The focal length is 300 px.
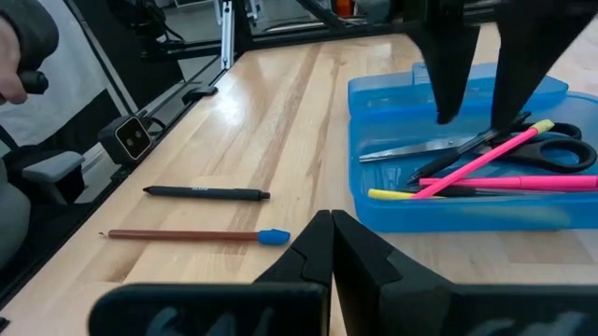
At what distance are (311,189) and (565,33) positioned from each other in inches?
8.05

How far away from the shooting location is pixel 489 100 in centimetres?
29.6

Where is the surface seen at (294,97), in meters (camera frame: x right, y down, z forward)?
(-0.008, -0.107, 0.456)

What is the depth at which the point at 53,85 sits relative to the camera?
1777mm

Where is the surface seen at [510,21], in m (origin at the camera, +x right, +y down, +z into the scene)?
(0.110, -0.077, 0.156)

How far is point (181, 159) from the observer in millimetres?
369

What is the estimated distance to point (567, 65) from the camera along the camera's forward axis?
1.285 ft

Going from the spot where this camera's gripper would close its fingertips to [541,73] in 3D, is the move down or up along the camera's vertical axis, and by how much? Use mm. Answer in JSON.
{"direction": "up", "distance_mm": 73}

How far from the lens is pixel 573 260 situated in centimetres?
18.9

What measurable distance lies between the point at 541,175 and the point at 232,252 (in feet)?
0.84

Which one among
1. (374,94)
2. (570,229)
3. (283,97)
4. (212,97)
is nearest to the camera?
(570,229)

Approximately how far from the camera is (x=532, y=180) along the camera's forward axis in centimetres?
22.8

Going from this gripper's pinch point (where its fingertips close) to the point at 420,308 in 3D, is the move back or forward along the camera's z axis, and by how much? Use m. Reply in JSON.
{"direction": "back", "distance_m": 0.069}

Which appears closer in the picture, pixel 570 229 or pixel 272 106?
pixel 570 229

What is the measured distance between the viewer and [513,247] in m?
0.20

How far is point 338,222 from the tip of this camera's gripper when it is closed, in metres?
0.02

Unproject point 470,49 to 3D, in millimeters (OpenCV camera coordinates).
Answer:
(125, -87, 220)

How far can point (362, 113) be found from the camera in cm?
31.4

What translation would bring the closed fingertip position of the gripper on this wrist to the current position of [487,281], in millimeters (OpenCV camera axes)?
(107, 52, 80)

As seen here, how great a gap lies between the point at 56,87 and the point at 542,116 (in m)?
2.30

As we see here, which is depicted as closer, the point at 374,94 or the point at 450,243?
the point at 450,243

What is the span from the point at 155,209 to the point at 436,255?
0.842ft

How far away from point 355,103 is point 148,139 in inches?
10.80

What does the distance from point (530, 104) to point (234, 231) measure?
30.1cm

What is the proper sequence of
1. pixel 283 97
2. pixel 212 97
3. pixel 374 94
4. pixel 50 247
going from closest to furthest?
1. pixel 50 247
2. pixel 374 94
3. pixel 283 97
4. pixel 212 97

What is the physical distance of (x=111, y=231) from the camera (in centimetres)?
28.1

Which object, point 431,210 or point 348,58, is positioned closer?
point 431,210
